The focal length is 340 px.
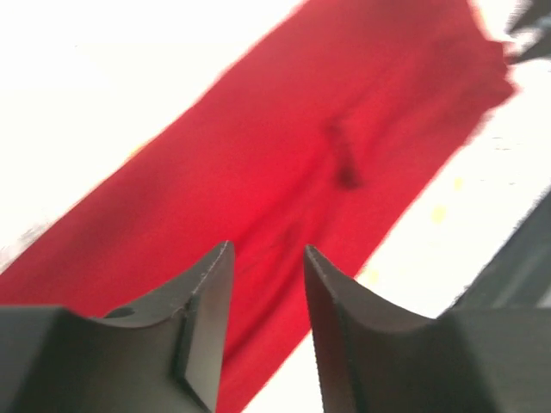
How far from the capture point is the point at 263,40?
27.0 cm

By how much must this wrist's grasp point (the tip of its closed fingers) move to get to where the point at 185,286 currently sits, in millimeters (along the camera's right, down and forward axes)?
(-22, 3, -56)

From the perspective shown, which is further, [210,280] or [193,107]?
[193,107]

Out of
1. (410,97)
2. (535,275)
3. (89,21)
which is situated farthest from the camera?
(535,275)

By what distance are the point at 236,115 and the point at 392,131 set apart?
0.156m

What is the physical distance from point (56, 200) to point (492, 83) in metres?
0.443

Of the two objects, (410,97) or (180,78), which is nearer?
(180,78)

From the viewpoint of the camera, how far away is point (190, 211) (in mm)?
267

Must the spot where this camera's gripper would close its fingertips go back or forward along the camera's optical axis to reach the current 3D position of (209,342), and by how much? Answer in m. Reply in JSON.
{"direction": "back", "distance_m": 0.054}

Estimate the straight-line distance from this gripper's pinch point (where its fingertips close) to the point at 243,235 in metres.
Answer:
0.139

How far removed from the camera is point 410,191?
34.5 cm

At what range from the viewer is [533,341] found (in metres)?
0.031

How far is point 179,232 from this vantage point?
26.6 centimetres

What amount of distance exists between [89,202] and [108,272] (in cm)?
5.4

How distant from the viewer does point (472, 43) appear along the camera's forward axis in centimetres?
35.4

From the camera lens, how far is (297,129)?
0.949 ft

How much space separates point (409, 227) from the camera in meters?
0.358

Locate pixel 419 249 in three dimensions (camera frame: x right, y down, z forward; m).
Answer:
(0.166, 0.044, 0.369)

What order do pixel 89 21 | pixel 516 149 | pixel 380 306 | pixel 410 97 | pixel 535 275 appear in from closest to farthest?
1. pixel 380 306
2. pixel 89 21
3. pixel 410 97
4. pixel 516 149
5. pixel 535 275

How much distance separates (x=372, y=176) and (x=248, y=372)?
217 mm

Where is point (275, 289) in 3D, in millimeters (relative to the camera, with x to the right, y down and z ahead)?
(6, 72, 306)

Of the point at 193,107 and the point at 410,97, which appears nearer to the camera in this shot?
the point at 193,107

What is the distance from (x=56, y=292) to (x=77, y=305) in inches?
0.68

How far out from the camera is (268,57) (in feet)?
0.897

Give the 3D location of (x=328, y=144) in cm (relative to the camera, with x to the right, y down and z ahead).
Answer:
(5.3, -5.8, 30.2)

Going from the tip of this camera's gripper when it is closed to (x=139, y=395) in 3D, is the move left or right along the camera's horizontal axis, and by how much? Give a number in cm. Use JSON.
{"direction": "left", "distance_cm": 2.0}

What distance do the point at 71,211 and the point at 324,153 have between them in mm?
206
